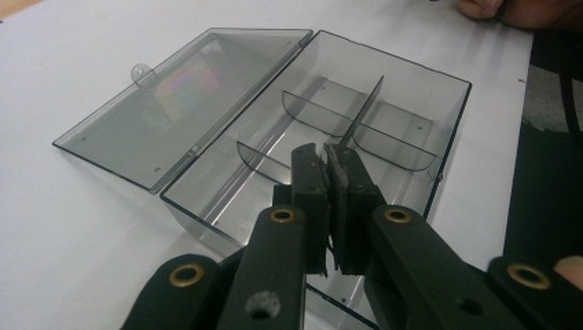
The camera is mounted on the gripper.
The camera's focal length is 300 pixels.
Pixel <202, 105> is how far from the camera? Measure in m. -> Approx. 0.254 m
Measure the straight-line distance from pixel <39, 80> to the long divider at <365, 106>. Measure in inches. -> Approx. 11.3 in
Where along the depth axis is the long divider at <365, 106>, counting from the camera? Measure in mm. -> Approx. 228 mm
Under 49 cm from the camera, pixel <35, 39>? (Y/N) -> Y
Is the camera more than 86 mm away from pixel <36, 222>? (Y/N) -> Y
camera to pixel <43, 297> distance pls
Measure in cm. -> Approx. 16.5 cm
